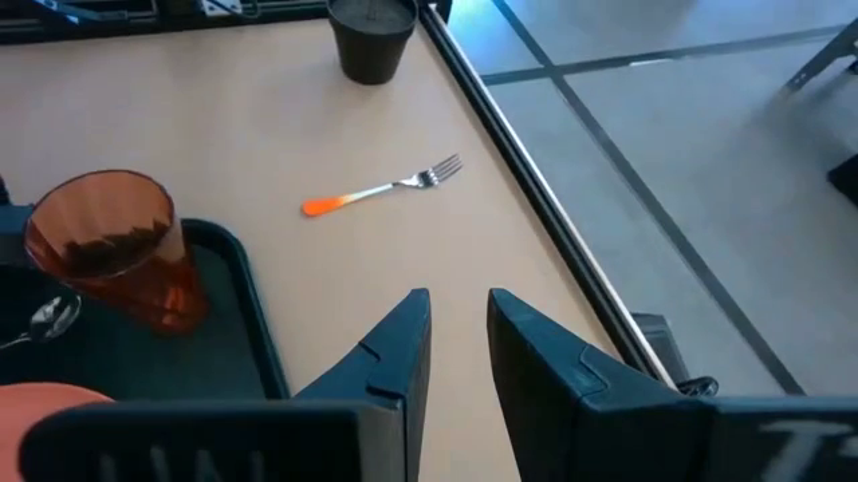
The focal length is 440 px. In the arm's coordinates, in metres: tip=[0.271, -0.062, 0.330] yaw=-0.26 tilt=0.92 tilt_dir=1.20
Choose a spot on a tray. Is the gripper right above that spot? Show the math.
Tray: at (216, 363)
Spot straight below the gripper: (387, 455)
Error right in the picture ≈ -0.167 m
Error up in the picture ≈ 0.076 m
Picture right, in the arm's axes = (cos(yaw), sin(yaw)) = (cos(-0.26), sin(-0.26)) = (0.966, -0.257)
Picture up, in the arm's axes = (-sin(yaw), cos(yaw)) = (0.257, 0.966)
Move = error right × picture right + error up × picture up = -0.167 × (0.966, -0.257) + 0.076 × (0.257, 0.966) = (-0.142, 0.116) m
Goal = tip + move = (0.271, -0.062) + (-0.142, 0.116) = (0.129, 0.054) m
Length of the move = √((-0.142)² + 0.116²) = 0.183 m
Lined up (within 0.02 m)? 0.183 ≥ 0.02, so no
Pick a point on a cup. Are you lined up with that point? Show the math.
Cup: at (102, 229)
Spot straight below the gripper: (387, 455)
Error right in the picture ≈ -0.238 m
Error up in the picture ≈ 0.143 m
Picture right, in the arm's axes = (cos(yaw), sin(yaw)) = (cos(-0.26), sin(-0.26)) = (0.966, -0.257)
Picture up, in the arm's axes = (-sin(yaw), cos(yaw)) = (0.257, 0.966)
Move = error right × picture right + error up × picture up = -0.238 × (0.966, -0.257) + 0.143 × (0.257, 0.966) = (-0.193, 0.199) m
Goal = tip + move = (0.271, -0.062) + (-0.193, 0.199) = (0.078, 0.137) m
Length of the move = √((-0.193)² + 0.199²) = 0.277 m
Lined up (within 0.02 m)? 0.277 ≥ 0.02, so no
